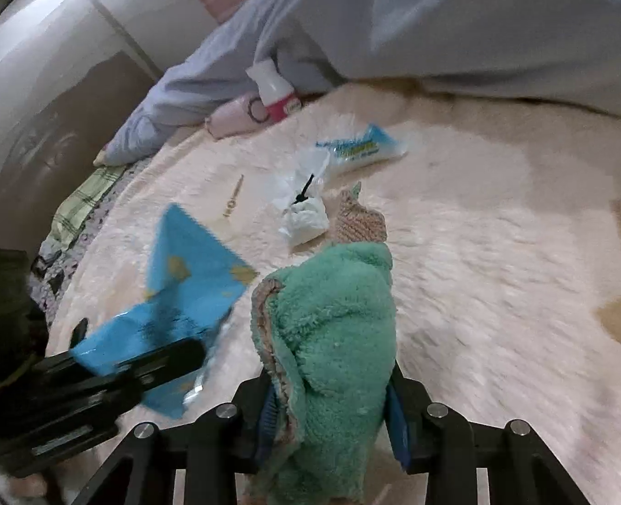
estimated depth of the green fleece sock at (336, 326) (inches)	4
distance from camera to point (448, 64) (inches)	7
depth at point (140, 123) (inches)	31
point (124, 238) distance from lens (inches)	19
real distance point (124, 238) to the green fleece sock at (336, 326) (inches)	22
measured distance point (312, 222) to point (133, 114) (inches)	44
measured depth of point (330, 171) (inches)	10
